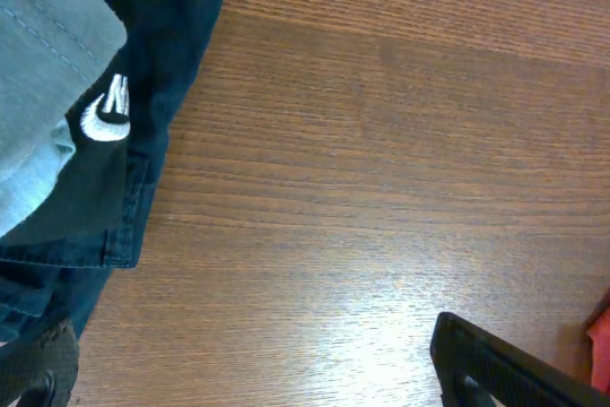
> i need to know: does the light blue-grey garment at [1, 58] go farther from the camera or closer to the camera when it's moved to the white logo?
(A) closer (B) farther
B
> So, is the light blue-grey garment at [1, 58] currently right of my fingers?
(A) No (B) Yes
A
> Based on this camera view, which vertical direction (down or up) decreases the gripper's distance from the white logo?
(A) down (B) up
B
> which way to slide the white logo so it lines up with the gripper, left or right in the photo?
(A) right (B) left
A
